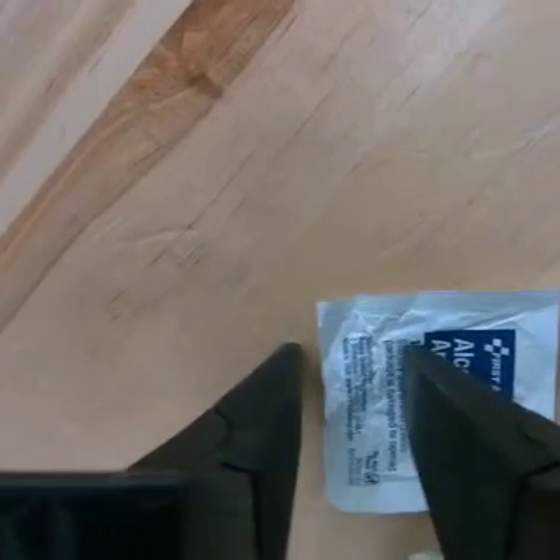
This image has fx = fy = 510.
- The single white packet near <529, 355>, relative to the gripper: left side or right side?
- The answer is right.
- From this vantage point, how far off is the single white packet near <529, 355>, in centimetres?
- Approximately 8.7 cm.
